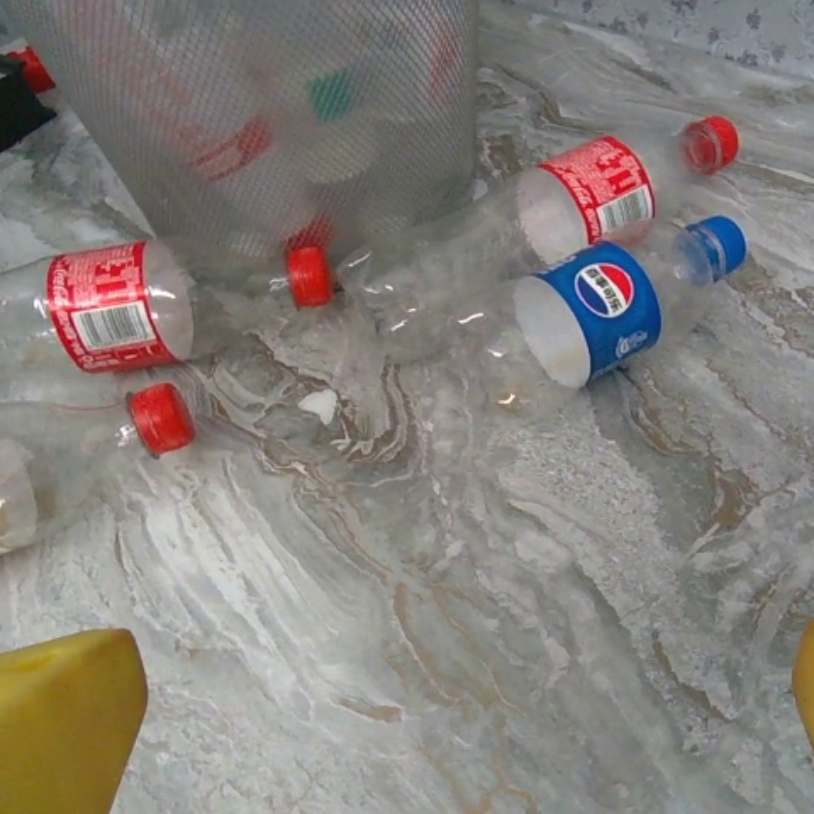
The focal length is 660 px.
Would moving the white bottle near (7, 470) rightward in the camera view bring it horizontally closer to the blue Pepsi label near (606, 287)?
yes
In image pixel coordinates, with x growing rightward, does the white bottle near (7, 470) have a larger x value than the blue Pepsi label near (606, 287)?
no
